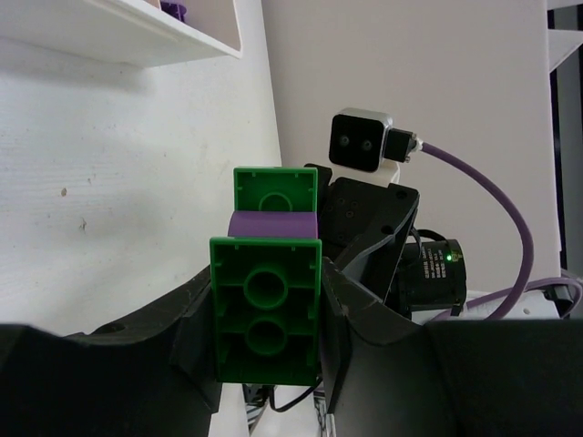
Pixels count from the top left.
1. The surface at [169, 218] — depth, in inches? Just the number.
14
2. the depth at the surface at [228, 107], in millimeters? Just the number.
517
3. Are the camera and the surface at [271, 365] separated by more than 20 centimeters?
no
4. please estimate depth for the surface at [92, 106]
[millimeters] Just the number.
268
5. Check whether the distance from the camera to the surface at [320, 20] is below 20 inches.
no
